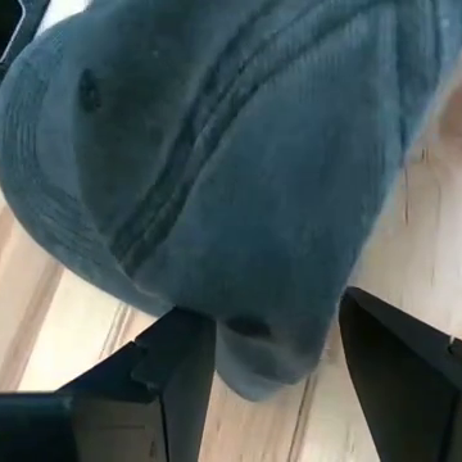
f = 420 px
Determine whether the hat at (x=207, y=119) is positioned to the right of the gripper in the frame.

no

